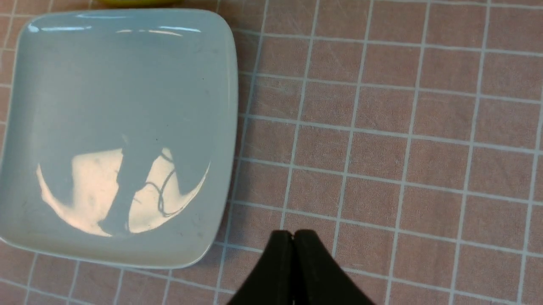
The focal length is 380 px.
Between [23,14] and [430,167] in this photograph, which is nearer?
[430,167]

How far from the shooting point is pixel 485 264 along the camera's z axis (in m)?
0.30

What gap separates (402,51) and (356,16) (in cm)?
5.2

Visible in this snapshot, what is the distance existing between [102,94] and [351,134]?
0.25 meters

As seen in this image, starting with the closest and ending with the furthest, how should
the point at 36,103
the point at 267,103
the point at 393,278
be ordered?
the point at 393,278
the point at 267,103
the point at 36,103

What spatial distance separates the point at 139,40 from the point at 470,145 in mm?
318

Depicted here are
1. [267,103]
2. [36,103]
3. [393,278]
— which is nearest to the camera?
[393,278]

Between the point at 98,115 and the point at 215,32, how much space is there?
146 mm

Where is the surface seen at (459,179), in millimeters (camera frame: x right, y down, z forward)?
(145, 16, 312)

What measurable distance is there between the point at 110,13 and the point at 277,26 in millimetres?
164

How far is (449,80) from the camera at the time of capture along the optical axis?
1.053ft

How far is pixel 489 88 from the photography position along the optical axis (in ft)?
1.03

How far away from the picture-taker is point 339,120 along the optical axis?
33.8cm

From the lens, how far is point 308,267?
0.09 m

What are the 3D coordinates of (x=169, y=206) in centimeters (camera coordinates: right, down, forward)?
(-10.3, 4.4, 35.9)

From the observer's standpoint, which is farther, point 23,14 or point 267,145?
point 23,14

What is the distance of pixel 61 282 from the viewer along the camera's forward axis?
382 mm

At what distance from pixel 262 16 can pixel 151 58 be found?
116 millimetres

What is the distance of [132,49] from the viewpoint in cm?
38.2

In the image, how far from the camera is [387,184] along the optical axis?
0.32m

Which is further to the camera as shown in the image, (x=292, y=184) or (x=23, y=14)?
(x=23, y=14)

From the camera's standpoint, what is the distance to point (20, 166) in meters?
0.39

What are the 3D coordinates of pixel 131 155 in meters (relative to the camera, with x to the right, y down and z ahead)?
(-0.143, -0.004, 0.373)
